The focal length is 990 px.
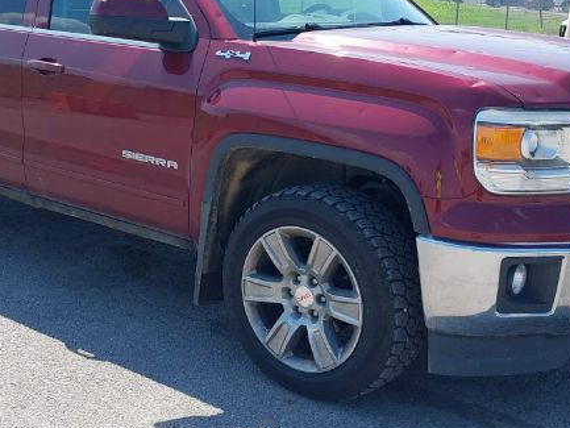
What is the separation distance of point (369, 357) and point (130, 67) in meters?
1.72

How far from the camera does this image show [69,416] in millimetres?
3805

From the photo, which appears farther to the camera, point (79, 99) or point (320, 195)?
point (79, 99)

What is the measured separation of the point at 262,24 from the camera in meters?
4.39

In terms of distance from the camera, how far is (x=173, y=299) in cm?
523

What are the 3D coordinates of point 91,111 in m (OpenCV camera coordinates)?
(-0.92, -0.49, 4.66)

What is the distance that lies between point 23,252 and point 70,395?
2093 mm

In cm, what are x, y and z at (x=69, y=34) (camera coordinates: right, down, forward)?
(-107, -89, 483)

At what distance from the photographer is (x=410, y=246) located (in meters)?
3.84

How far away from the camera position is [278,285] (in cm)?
409

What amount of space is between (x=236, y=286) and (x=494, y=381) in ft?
3.92

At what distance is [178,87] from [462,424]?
1827 mm

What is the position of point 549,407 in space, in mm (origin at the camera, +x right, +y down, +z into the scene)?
(1068, 782, 4119)

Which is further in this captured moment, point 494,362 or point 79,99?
point 79,99

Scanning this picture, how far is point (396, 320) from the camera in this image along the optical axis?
3750 millimetres

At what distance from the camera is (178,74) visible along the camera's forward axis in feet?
14.1

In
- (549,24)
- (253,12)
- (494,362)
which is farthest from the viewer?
(549,24)

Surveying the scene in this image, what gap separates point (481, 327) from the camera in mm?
3613

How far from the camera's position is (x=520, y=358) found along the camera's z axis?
12.2 feet

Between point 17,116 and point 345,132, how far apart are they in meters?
2.08

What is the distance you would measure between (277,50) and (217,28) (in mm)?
382

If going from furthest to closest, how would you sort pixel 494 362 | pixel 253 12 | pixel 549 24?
pixel 549 24 > pixel 253 12 > pixel 494 362
